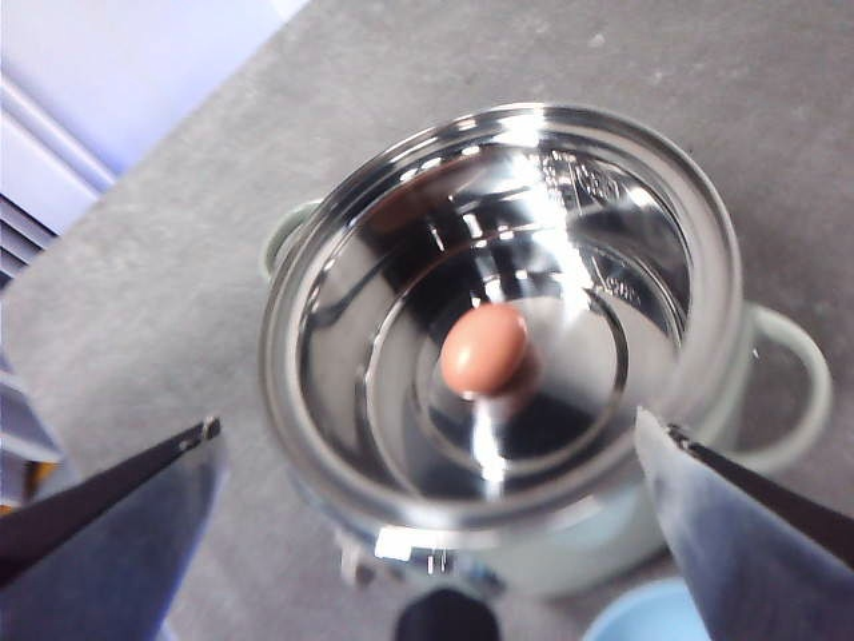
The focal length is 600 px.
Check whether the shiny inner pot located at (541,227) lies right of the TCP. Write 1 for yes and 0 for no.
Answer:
1
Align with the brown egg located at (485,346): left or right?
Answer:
Right.
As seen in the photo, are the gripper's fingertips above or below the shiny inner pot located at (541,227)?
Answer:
Below.
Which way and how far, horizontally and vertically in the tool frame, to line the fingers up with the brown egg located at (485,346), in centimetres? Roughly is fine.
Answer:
3 centimetres to the right; 6 centimetres down.
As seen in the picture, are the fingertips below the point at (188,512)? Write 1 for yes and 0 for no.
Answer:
0.
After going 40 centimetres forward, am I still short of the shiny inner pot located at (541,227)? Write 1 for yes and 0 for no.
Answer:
0
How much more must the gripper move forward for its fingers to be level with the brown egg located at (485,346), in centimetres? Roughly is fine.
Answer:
About 18 centimetres.
